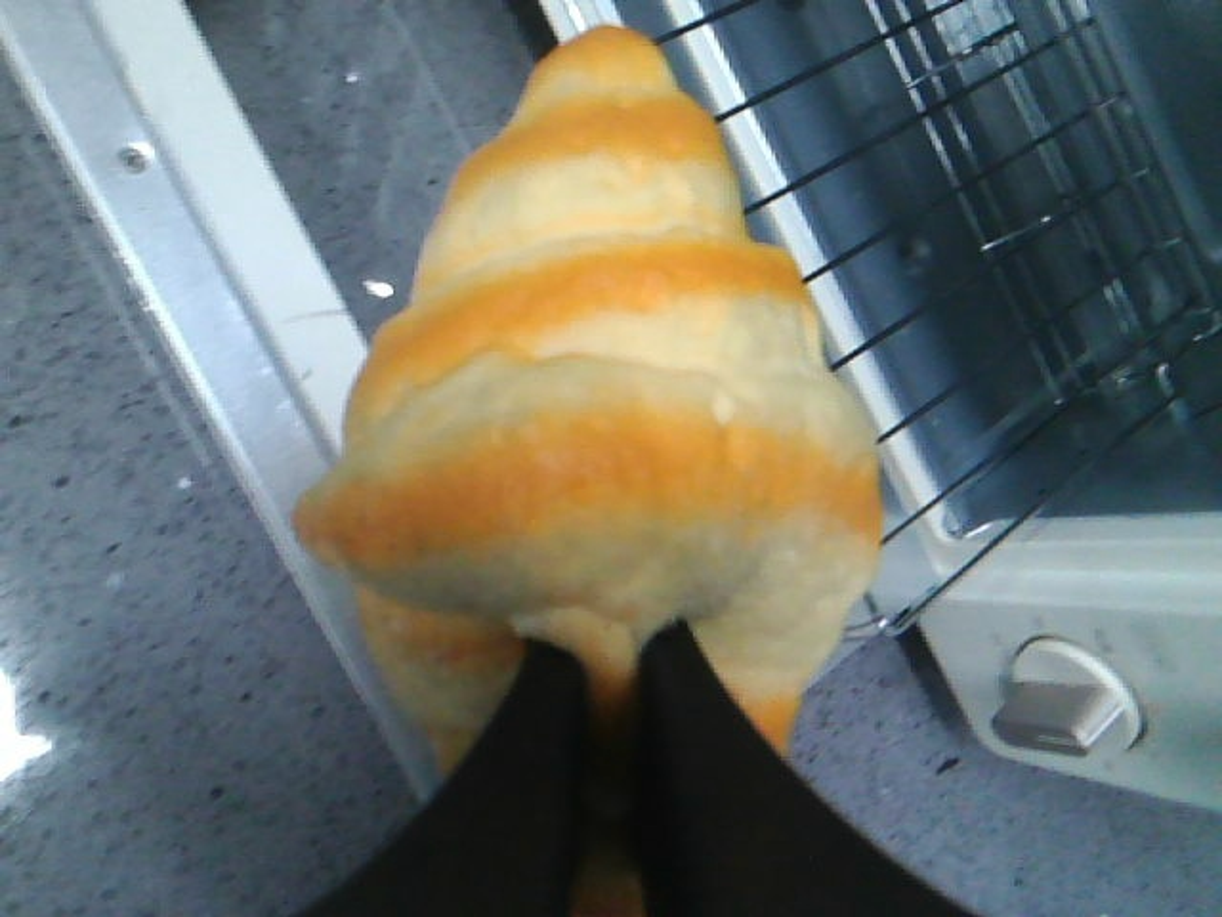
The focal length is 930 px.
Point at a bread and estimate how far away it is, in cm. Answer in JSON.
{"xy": [604, 440], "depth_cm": 10.2}
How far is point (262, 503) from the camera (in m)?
0.21
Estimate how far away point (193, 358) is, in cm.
21.2
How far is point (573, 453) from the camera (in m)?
0.10
